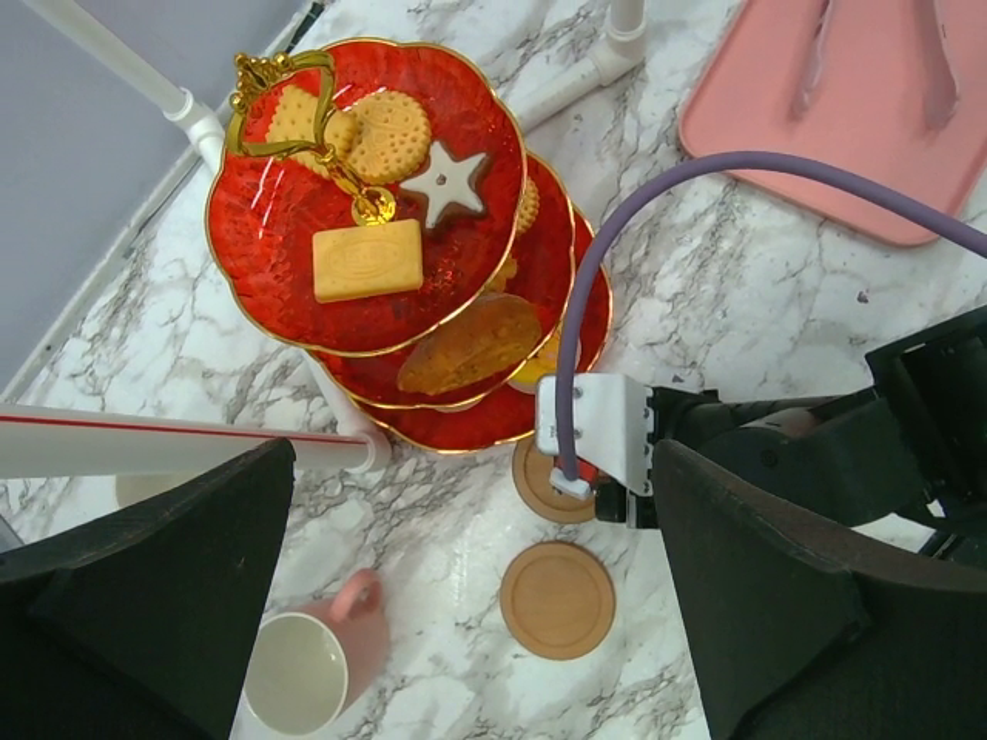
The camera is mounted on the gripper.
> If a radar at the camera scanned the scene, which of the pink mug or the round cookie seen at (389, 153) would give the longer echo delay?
The pink mug
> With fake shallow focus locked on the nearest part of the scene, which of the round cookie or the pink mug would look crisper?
The round cookie
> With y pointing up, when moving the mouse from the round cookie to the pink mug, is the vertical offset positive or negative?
Negative
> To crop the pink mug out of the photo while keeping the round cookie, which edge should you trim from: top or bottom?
Bottom
